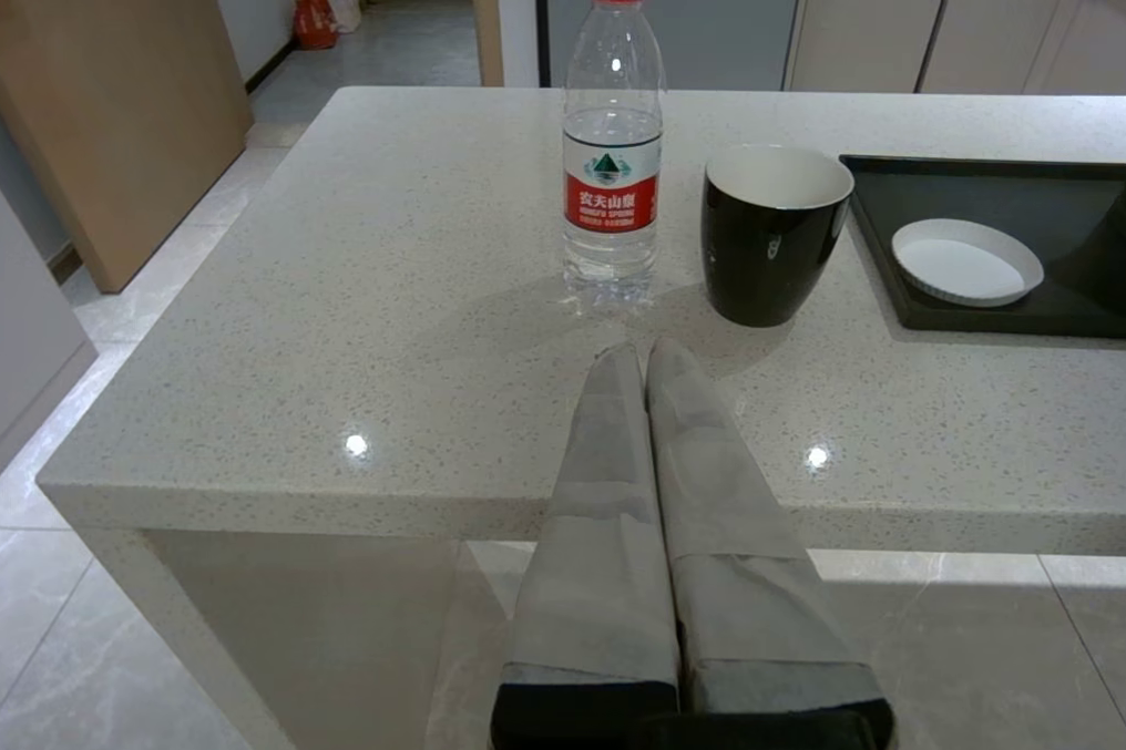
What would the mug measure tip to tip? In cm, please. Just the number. 12.1
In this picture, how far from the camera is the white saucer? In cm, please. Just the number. 53.7
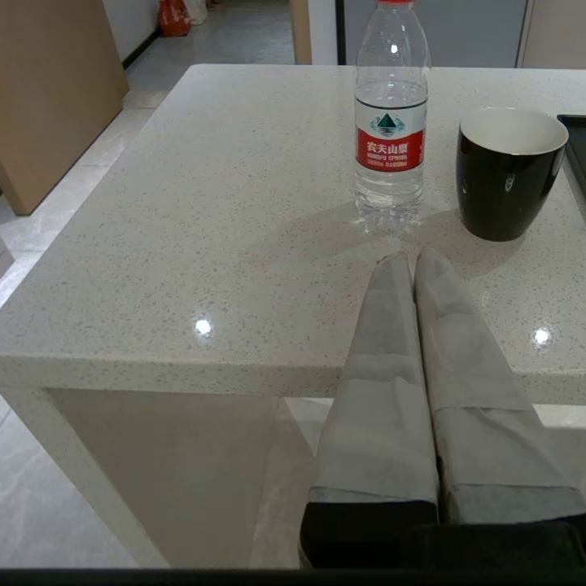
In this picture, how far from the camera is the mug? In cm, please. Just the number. 48.4
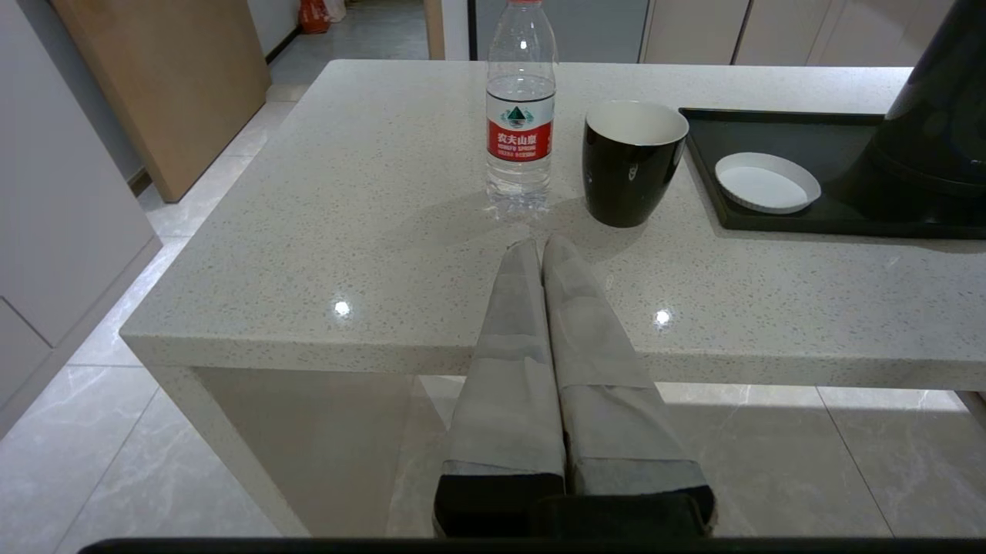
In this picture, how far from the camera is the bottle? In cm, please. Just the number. 41.4
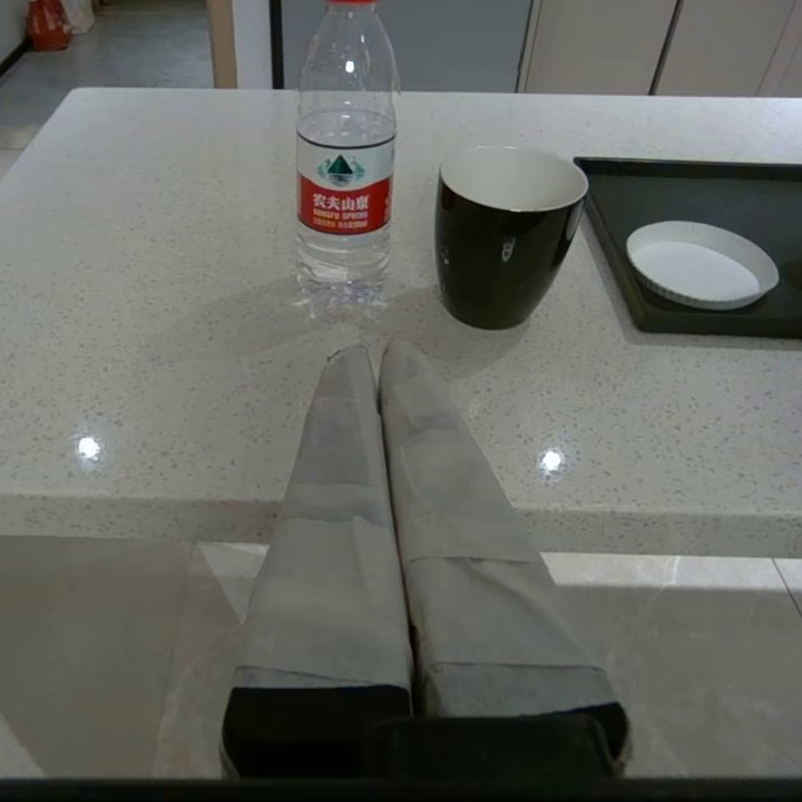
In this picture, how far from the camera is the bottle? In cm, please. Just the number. 41.1
